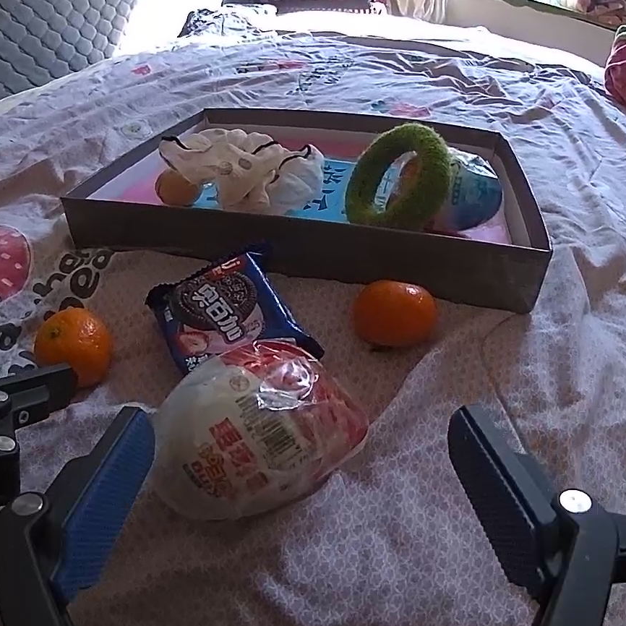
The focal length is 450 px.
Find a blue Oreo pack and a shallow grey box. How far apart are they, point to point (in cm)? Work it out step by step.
Blue Oreo pack: pixel (226, 306), depth: about 19.6 cm
Shallow grey box: pixel (459, 270), depth: about 21.6 cm
Offset in the image plane: about 11.4 cm
Depth offset = 21.6 - 19.6 = 2.0 cm
Distance = sqrt(offset in the image plane^2 + depth offset^2) = sqrt(11.4^2 + 2.0^2) = 11.6 cm
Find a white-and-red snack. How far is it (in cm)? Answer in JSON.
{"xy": [258, 423], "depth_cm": 12.1}
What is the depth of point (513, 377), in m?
0.182
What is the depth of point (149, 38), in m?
1.090
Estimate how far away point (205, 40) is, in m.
0.856
